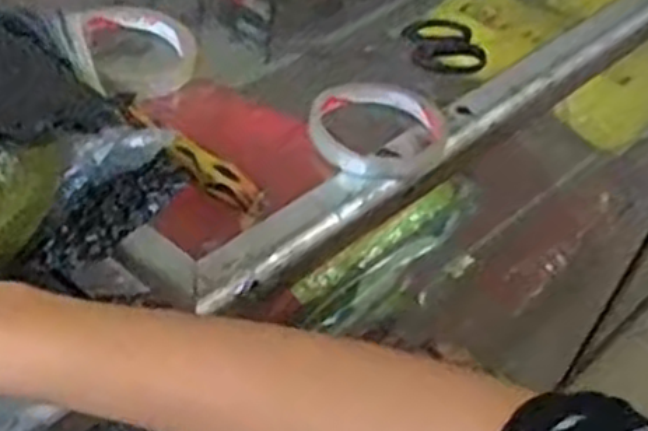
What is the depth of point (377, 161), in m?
0.617
